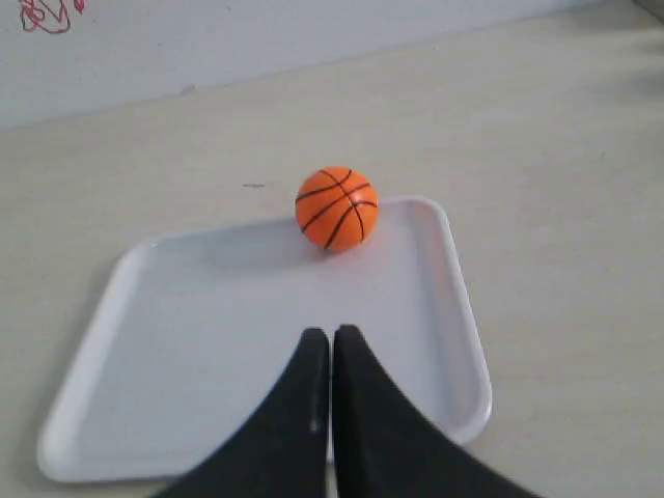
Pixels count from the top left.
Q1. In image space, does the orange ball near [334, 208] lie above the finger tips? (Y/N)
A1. Y

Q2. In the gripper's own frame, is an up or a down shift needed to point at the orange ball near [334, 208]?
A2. down

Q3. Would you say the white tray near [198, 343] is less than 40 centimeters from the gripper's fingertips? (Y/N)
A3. Y

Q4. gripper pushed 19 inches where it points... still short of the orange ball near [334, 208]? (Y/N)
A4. N

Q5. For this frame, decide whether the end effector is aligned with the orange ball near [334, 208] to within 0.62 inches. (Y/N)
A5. N

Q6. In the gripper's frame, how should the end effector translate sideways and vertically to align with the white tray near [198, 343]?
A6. left 8.7 centimeters, then down 12.3 centimeters

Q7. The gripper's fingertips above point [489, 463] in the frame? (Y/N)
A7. Y

